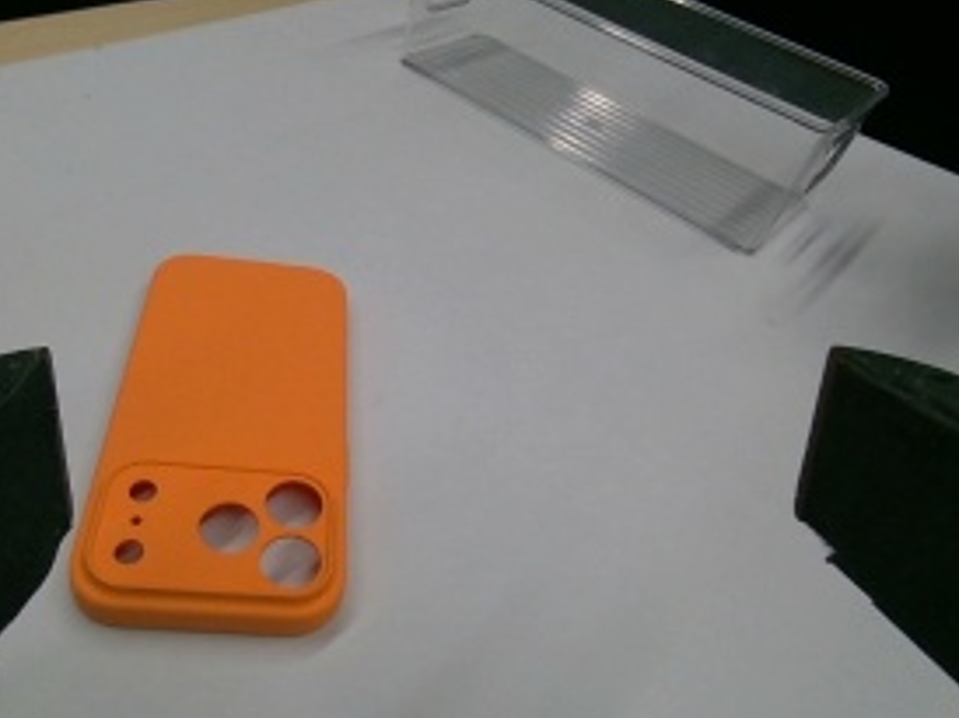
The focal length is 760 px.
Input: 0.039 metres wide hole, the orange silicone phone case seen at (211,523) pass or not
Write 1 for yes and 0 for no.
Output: 0
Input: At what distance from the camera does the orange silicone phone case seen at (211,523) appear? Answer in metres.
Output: 0.222 metres.
